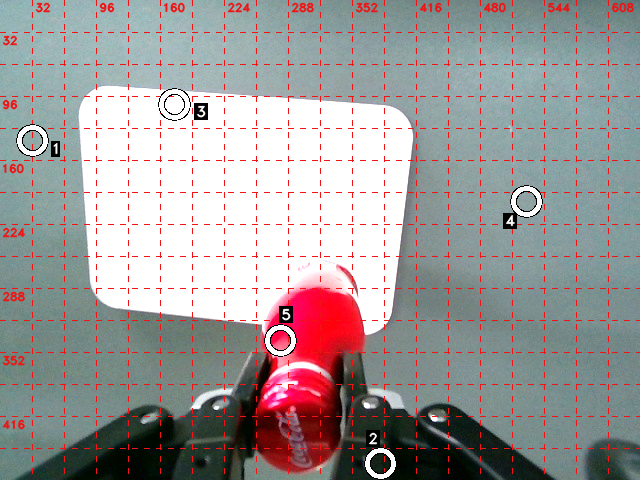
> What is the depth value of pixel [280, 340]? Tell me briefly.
Roughly 6.2 inches.
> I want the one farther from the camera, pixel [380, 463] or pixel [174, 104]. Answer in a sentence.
That's pixel [174, 104].
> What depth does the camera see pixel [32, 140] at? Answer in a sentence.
The camera is 18.1 inches from pixel [32, 140].
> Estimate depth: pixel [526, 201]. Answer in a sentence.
The camera is 17.3 inches from pixel [526, 201].
